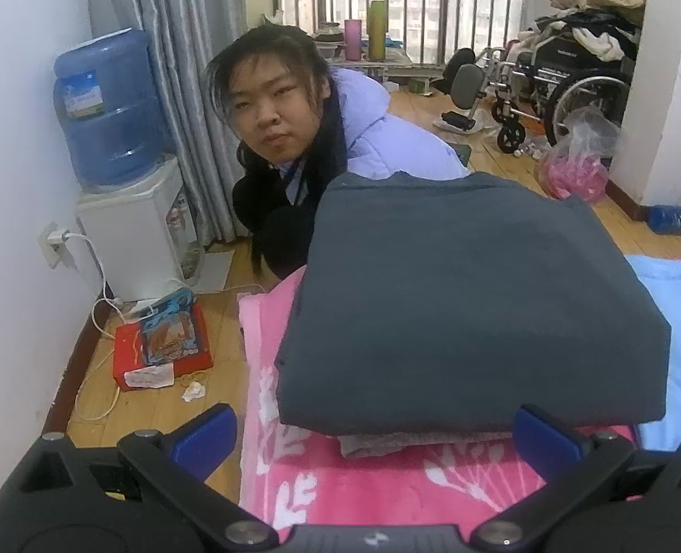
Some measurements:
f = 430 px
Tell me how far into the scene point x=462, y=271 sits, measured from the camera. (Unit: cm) 34.7
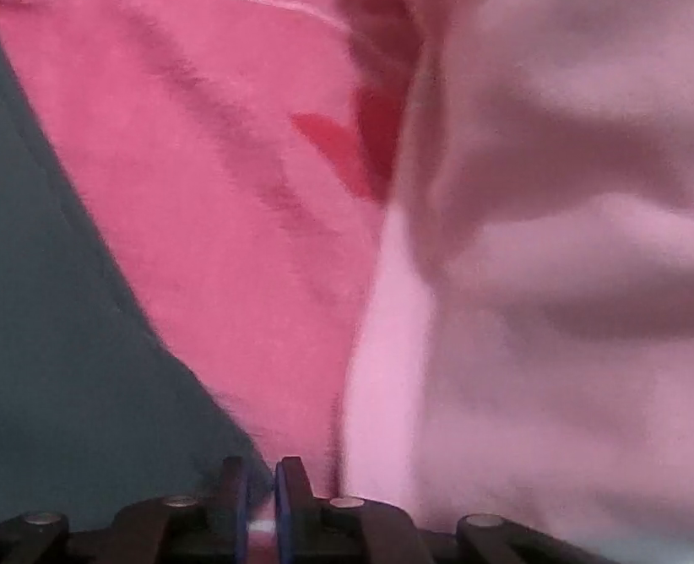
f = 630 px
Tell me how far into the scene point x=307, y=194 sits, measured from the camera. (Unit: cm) 18.4
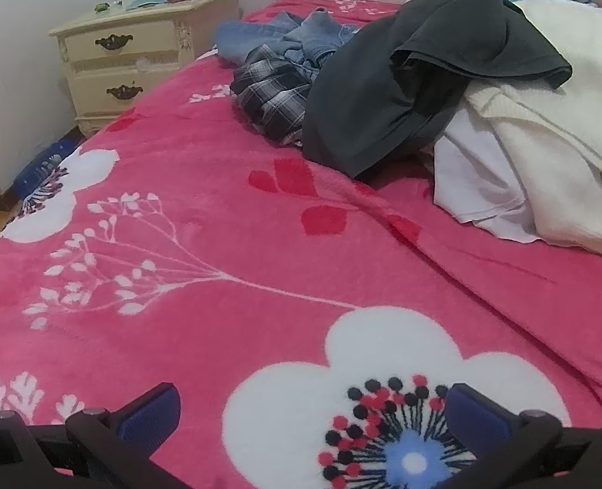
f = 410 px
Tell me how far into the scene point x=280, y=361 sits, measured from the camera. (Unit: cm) 30.2
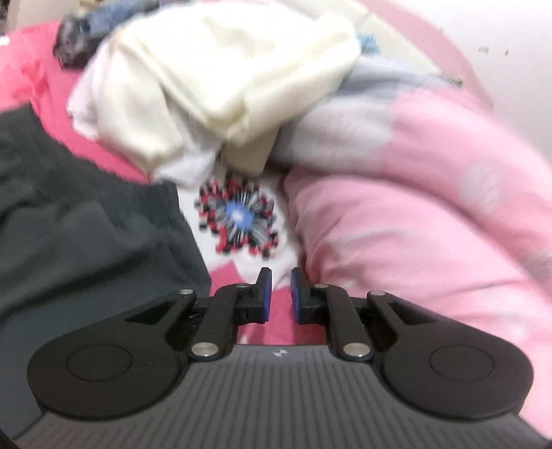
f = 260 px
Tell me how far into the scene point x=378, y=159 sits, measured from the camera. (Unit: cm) 21.9
